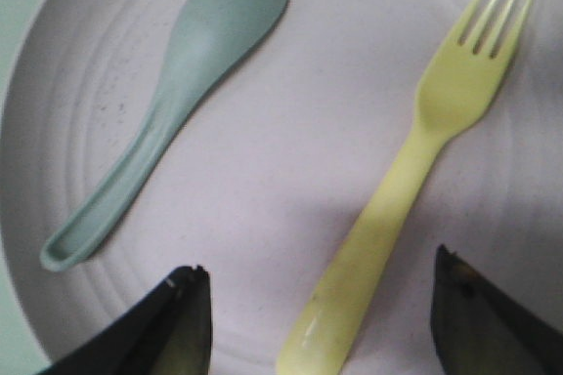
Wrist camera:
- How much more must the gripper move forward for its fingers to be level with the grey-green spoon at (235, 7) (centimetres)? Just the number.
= 9.4
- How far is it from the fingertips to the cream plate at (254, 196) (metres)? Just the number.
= 0.080
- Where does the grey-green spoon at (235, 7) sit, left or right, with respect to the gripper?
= left
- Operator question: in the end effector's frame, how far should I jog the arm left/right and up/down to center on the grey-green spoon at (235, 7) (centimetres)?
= 3.2 left and 6.3 up
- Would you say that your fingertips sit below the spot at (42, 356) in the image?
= no
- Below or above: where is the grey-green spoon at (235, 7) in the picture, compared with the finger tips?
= above
